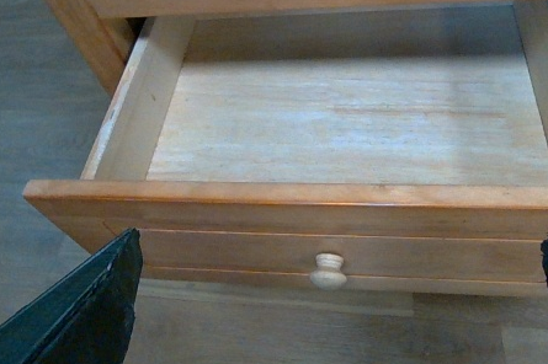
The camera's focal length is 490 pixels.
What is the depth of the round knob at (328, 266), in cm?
31.3
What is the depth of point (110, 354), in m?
0.09
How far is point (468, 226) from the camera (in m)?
0.27
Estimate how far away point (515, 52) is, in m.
0.44
